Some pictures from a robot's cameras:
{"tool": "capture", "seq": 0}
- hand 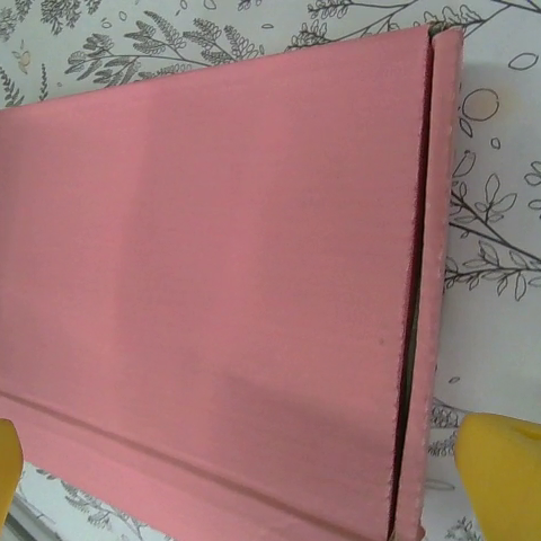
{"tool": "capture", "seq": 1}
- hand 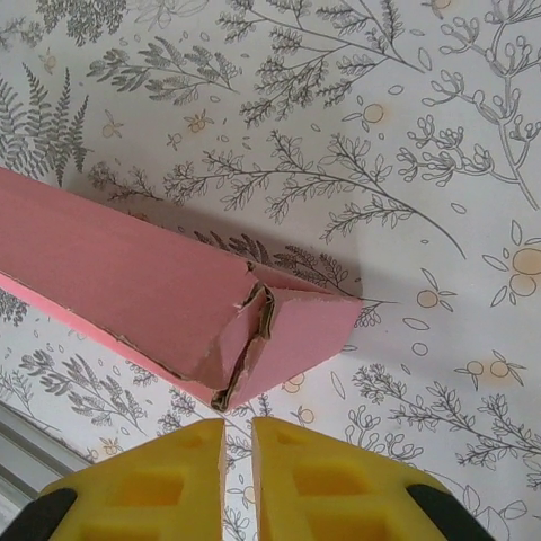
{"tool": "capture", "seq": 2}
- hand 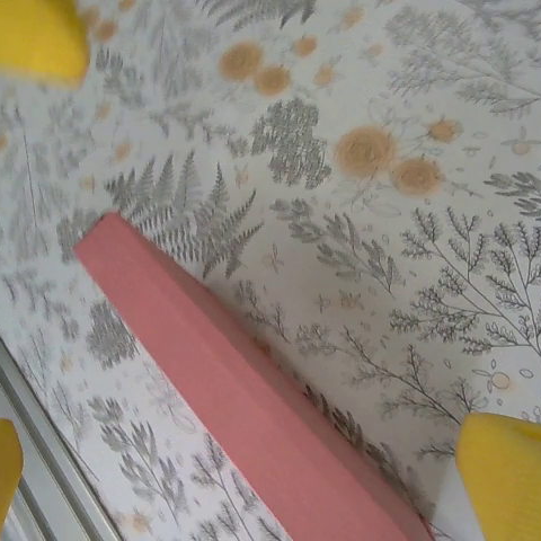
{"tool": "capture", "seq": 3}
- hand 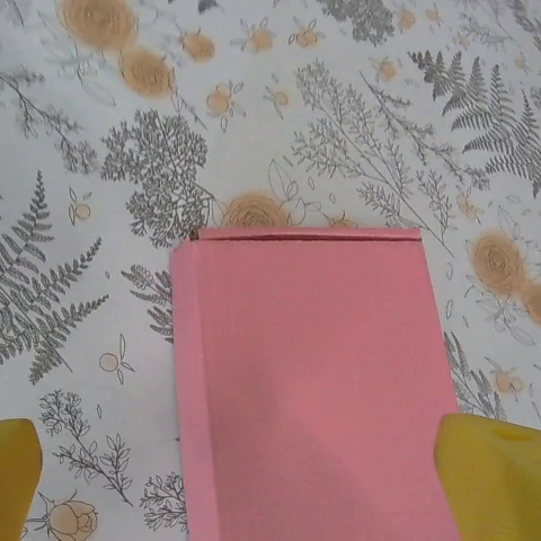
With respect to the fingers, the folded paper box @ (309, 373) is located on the right.
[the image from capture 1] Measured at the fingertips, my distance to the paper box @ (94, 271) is 2 inches.
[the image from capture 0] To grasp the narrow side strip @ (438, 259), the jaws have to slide right.
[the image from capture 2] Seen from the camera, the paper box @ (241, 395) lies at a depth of 7 inches.
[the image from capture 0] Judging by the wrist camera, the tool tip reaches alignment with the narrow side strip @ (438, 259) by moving up.
